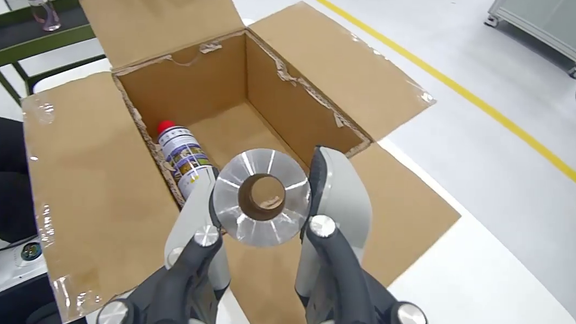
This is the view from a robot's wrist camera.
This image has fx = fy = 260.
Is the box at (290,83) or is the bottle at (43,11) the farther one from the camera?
The bottle.

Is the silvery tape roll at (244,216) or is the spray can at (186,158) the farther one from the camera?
The spray can.

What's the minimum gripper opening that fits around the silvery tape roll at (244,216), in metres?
0.042 metres.

